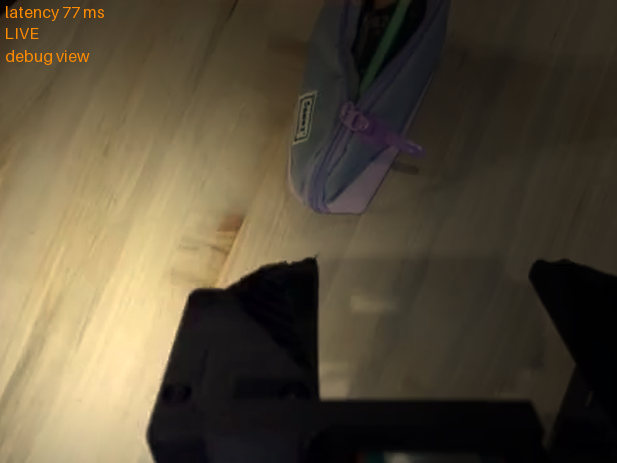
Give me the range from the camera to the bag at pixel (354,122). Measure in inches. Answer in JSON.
{"result_in": 12.0}

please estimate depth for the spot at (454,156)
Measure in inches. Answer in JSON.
{"result_in": 15.2}

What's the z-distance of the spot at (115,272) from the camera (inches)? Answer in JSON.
{"result_in": 16.3}

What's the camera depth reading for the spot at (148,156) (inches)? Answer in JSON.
{"result_in": 16.7}

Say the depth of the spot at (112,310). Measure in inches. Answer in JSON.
{"result_in": 16.1}

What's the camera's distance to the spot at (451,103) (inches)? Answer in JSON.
{"result_in": 15.5}

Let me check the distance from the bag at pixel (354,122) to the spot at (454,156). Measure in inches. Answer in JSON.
{"result_in": 4.8}

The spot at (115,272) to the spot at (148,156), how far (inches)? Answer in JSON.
{"result_in": 4.2}

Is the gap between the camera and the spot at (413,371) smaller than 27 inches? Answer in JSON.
{"result": true}

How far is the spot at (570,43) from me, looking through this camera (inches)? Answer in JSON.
{"result_in": 15.2}

